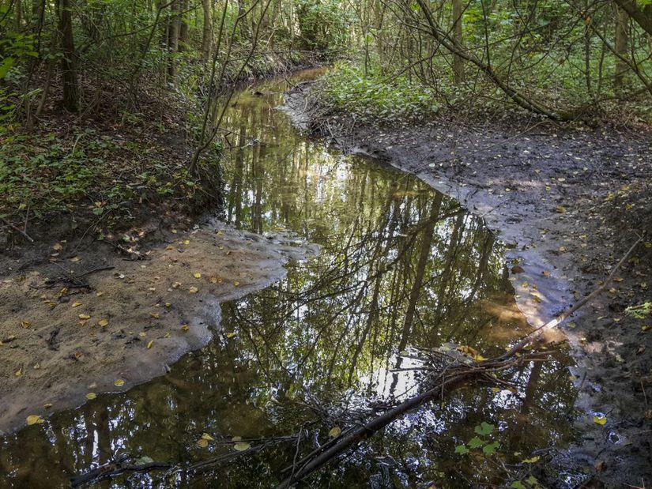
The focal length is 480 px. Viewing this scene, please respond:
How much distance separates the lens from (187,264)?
19.2ft

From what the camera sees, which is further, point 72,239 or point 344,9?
point 344,9

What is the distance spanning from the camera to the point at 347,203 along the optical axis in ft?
28.0

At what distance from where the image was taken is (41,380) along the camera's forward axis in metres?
4.00

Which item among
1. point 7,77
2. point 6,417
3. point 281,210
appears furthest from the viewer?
point 281,210

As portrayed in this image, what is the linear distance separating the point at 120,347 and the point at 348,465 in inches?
95.4

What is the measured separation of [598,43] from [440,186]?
316 inches

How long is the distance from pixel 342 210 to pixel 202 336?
13.1 feet

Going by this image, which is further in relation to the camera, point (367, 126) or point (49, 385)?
point (367, 126)

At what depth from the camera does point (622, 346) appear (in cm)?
426

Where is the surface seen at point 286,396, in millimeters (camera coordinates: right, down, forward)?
(-338, 1304, 4078)

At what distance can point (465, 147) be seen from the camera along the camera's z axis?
32.9 ft

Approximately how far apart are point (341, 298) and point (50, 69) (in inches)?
215

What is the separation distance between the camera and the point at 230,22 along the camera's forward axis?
70.0ft

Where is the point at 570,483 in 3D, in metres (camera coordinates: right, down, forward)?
(1.61, 1.57, 3.14)

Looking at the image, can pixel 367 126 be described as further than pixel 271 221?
Yes

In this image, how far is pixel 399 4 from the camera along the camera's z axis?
5531 millimetres

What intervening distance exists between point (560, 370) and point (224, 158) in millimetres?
8009

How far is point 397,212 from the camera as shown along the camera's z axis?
8.16 metres

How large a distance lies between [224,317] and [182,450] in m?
1.79

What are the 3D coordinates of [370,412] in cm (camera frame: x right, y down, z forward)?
(35, 134, 381)

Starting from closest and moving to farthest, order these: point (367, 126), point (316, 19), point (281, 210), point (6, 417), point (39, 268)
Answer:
point (6, 417) → point (39, 268) → point (281, 210) → point (367, 126) → point (316, 19)

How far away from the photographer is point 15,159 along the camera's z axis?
19.7 feet
